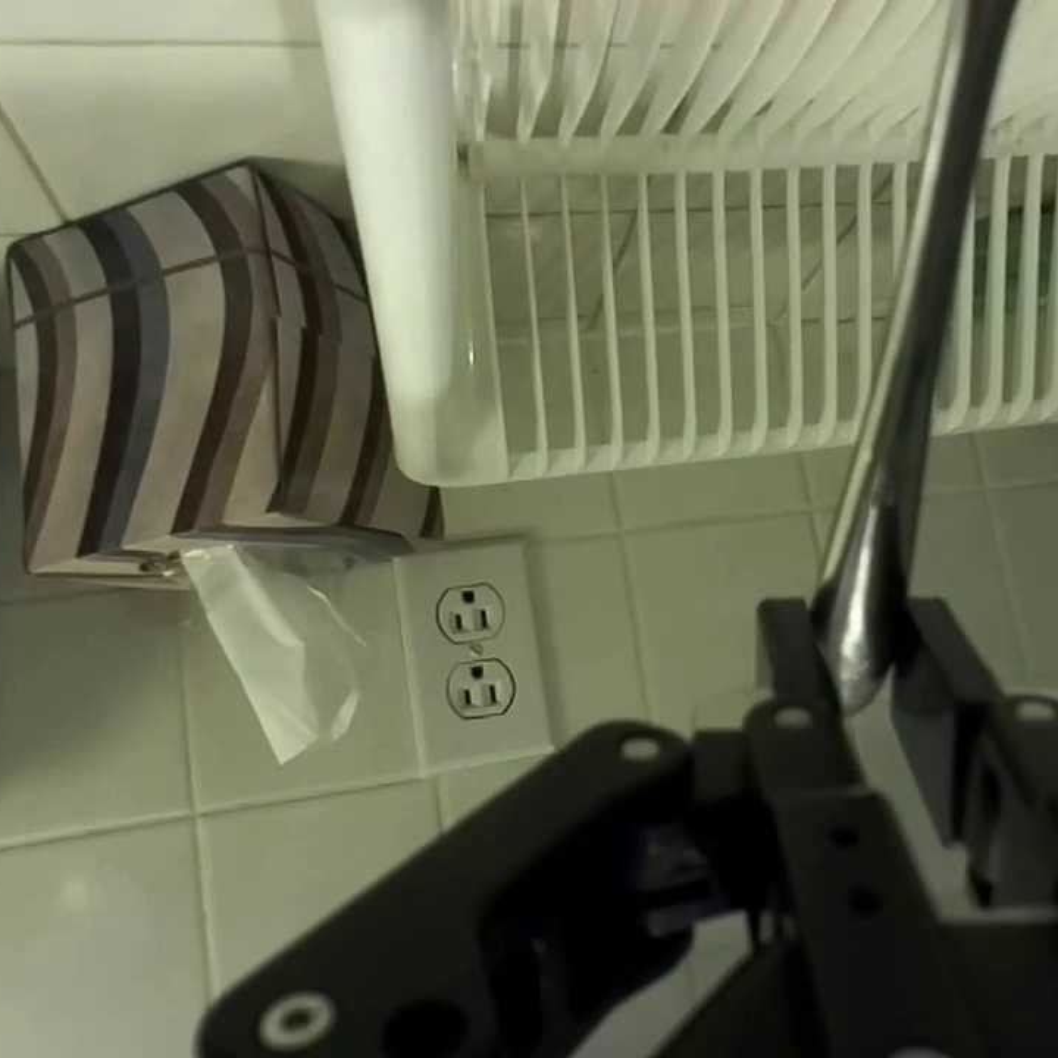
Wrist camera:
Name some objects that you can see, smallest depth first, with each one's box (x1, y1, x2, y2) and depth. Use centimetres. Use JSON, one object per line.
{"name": "striped tissue box", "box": [7, 166, 441, 577], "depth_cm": 37.9}
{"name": "white electrical outlet", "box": [395, 541, 553, 773], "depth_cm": 55.2}

